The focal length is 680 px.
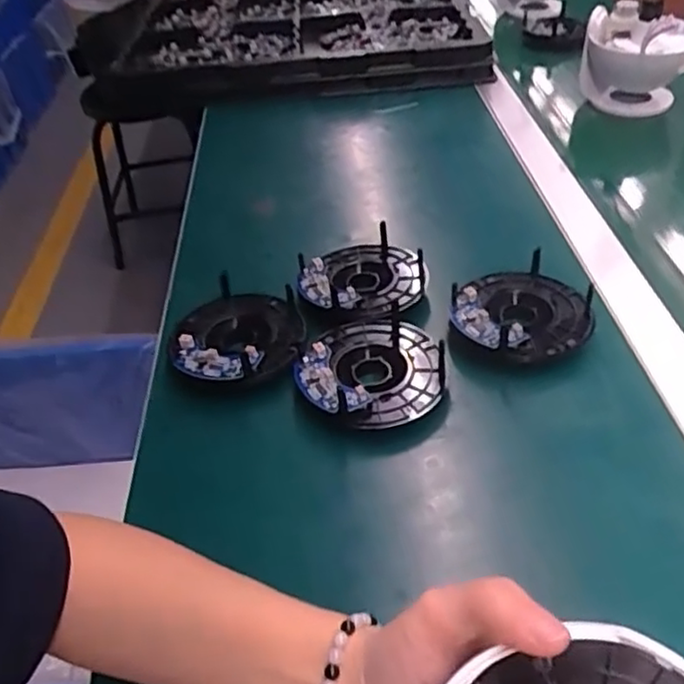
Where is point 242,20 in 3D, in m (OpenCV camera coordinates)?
(-0.152, -0.492, 1.033)

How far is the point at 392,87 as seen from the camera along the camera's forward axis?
85.9 centimetres

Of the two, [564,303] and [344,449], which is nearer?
[344,449]

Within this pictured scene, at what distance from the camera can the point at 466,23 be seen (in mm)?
898

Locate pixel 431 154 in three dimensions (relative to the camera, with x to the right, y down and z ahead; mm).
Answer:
(92, -192, 690)

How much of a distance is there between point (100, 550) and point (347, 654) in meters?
0.134

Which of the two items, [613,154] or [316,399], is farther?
[613,154]

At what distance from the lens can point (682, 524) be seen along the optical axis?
1.207 ft

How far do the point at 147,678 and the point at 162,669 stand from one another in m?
0.014

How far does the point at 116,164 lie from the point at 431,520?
158.6cm

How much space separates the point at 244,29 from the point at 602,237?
0.733m

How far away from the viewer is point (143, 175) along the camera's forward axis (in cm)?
199.1

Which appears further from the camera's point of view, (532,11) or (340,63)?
(532,11)

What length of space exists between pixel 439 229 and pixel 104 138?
1327 millimetres

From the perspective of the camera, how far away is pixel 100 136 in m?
1.690

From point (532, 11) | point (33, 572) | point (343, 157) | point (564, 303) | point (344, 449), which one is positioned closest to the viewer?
point (33, 572)

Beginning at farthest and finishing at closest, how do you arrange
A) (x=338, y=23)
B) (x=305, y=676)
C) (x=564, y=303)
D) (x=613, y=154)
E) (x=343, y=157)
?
(x=338, y=23)
(x=613, y=154)
(x=343, y=157)
(x=564, y=303)
(x=305, y=676)

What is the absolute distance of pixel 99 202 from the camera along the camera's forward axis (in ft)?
5.943

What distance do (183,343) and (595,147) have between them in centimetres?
58.1

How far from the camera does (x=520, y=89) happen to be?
1124 millimetres

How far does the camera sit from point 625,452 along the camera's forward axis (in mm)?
412

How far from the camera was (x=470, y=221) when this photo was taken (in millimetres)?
639

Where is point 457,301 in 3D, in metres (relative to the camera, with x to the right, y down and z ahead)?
(0.086, -0.030, 0.500)
